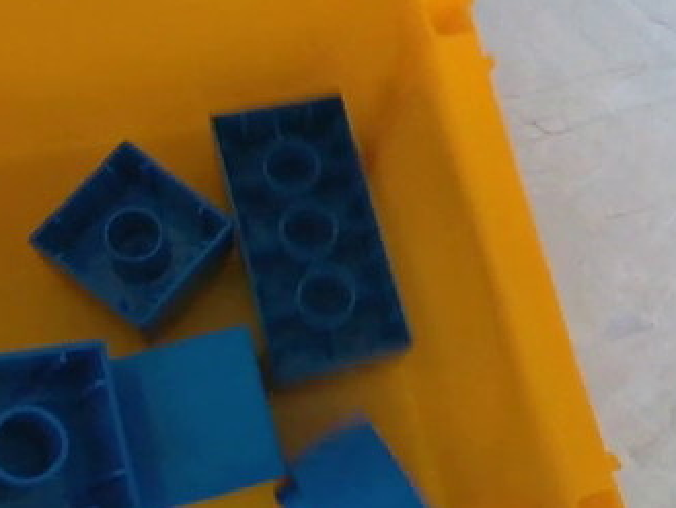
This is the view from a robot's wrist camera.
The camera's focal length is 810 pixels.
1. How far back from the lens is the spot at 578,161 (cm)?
That's 22.5 cm.
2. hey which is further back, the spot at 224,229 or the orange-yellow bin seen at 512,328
That would be the spot at 224,229.
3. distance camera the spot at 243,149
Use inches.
I'd estimate 7.3 in.
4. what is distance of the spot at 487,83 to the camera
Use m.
Its depth is about 0.143 m.
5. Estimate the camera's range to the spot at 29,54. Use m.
0.166 m.
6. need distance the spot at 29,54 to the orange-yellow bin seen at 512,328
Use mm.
The distance is about 109 mm.
